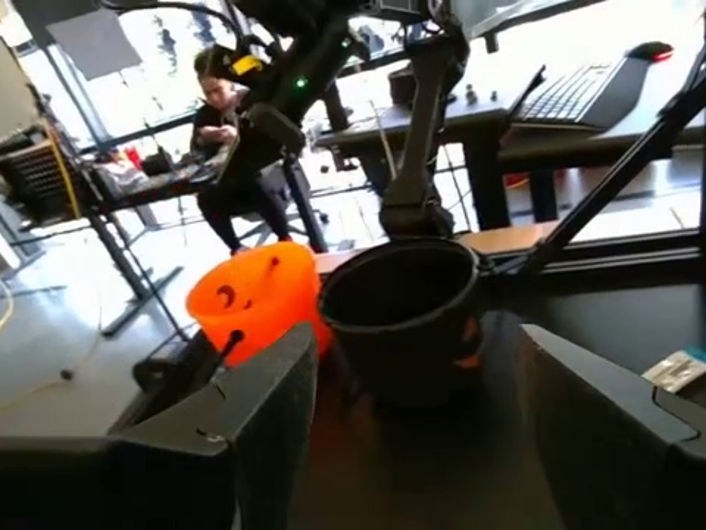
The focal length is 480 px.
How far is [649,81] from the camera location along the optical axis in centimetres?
100.9

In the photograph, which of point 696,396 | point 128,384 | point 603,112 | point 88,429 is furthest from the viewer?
point 128,384

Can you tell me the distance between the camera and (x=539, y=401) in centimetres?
9.1

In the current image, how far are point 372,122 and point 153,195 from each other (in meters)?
1.48

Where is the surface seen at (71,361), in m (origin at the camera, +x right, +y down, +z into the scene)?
(-1.619, 0.555, 2.744)

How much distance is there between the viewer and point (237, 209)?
2.71m

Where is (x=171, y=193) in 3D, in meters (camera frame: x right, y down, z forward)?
(-0.825, -0.324, 2.181)

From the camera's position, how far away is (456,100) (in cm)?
103.5

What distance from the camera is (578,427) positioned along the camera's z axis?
0.253ft

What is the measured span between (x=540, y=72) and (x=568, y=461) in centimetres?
121.0

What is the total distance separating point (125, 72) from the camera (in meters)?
3.36

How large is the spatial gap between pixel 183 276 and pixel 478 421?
3071 mm

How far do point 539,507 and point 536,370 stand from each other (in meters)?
0.36

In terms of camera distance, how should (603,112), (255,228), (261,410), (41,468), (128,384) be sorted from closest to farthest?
1. (41,468)
2. (261,410)
3. (603,112)
4. (128,384)
5. (255,228)

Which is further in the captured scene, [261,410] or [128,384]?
[128,384]

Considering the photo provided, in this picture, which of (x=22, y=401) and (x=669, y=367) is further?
(x=22, y=401)

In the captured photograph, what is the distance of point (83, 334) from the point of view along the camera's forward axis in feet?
9.84

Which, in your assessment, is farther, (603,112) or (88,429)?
(88,429)

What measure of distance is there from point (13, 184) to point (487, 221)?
230.0 centimetres

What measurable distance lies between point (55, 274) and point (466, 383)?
14.763ft

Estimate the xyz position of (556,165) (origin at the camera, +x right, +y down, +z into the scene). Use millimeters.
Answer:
(386, -188, 893)

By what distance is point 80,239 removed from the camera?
14.437 ft

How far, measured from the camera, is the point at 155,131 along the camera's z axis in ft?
11.52
